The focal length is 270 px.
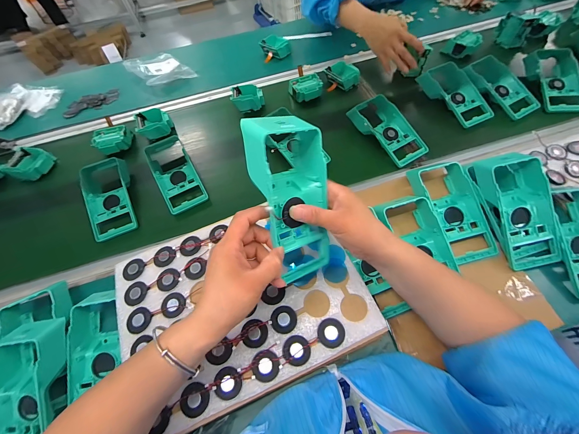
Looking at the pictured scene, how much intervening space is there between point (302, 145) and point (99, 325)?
44.3 cm

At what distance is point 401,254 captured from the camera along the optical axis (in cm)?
28.7

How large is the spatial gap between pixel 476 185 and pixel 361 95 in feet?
1.308

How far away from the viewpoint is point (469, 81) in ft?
2.112

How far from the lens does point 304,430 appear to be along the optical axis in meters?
0.247

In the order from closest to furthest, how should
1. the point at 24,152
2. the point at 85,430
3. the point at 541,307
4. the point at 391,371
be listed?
the point at 85,430
the point at 391,371
the point at 541,307
the point at 24,152

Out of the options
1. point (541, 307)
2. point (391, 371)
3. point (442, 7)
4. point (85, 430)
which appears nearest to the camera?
point (85, 430)

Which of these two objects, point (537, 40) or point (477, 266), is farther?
point (537, 40)

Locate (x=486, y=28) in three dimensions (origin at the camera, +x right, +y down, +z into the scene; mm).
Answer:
(609, -584, 821)

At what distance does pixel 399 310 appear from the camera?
1.341 ft

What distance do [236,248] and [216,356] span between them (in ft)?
0.553

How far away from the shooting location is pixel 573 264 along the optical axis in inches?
16.44

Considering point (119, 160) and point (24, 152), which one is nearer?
point (119, 160)

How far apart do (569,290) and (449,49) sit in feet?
2.255

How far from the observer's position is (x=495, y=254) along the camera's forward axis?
0.444 m

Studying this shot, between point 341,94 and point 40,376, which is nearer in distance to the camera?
point 40,376

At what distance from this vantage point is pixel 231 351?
0.333 metres

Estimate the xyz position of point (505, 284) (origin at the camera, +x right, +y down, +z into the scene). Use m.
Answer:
(0.349, 0.110, 0.428)

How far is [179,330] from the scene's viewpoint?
244 mm

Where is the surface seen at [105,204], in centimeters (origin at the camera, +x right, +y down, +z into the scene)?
(-38.9, -2.7, 56.1)

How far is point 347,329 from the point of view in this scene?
1.103 ft

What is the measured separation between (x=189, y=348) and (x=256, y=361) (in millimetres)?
122

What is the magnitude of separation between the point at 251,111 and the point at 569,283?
0.716 metres
